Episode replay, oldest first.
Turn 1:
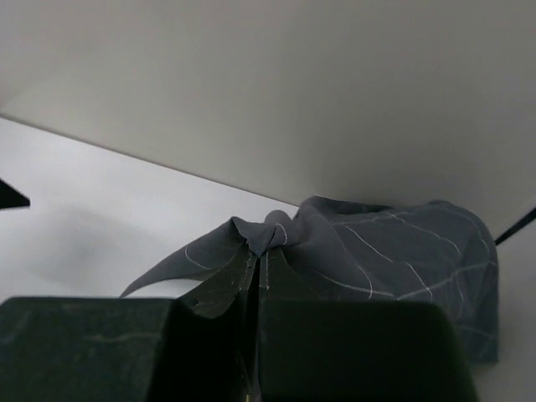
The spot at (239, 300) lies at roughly 77 millimetres from the camera.
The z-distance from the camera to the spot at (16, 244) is 613 millimetres.
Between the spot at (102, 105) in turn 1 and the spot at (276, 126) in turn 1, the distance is 363 millimetres.
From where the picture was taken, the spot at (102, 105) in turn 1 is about 651 millimetres away.
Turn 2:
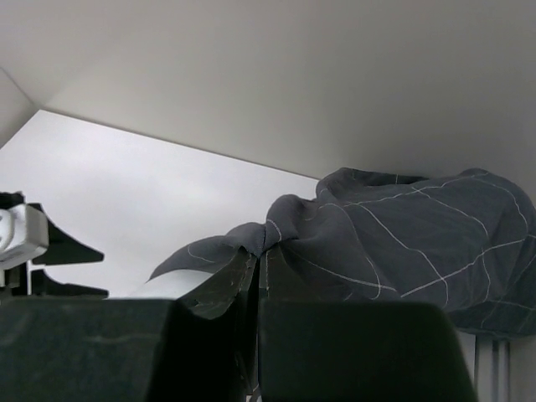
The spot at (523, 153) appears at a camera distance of 486 millimetres.
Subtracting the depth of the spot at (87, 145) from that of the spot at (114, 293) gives -198 millimetres.
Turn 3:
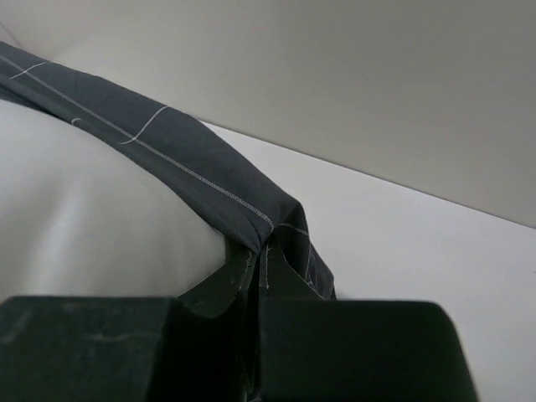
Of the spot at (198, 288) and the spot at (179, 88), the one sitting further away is the spot at (179, 88).
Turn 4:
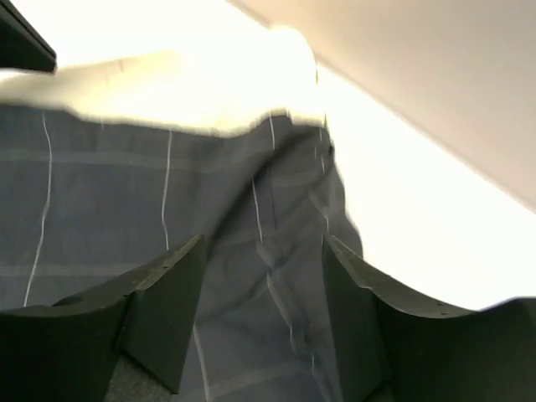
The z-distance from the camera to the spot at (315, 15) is 358 millimetres.
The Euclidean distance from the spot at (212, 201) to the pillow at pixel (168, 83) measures 190 millimetres.
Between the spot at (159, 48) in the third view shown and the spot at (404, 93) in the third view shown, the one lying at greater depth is the spot at (159, 48) in the third view shown.
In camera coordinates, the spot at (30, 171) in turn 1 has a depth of 711 millimetres.
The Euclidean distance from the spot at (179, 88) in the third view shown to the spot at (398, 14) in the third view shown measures 401 millimetres.
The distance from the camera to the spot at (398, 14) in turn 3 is 324 millimetres.
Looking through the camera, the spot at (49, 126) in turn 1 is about 764 millimetres away.
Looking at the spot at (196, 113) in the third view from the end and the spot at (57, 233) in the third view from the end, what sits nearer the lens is the spot at (57, 233) in the third view from the end.
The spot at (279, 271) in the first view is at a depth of 98 millimetres.
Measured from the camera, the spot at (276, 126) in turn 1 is 562 millimetres away.
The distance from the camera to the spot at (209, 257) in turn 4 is 275 millimetres.
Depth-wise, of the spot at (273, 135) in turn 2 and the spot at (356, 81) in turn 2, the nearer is the spot at (356, 81) in turn 2.
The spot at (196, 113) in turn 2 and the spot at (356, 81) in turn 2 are 333 millimetres apart.
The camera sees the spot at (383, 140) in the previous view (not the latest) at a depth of 468 millimetres.
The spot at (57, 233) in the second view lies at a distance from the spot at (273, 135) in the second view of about 401 millimetres.
